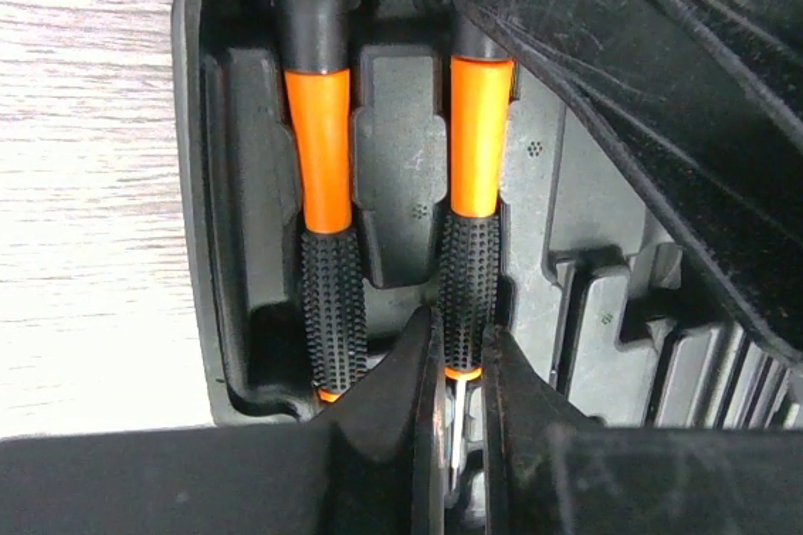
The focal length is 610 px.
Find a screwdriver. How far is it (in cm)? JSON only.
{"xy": [480, 65], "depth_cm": 10.7}
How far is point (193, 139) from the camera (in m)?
0.097
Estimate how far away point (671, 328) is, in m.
0.178
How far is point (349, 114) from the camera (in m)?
0.111
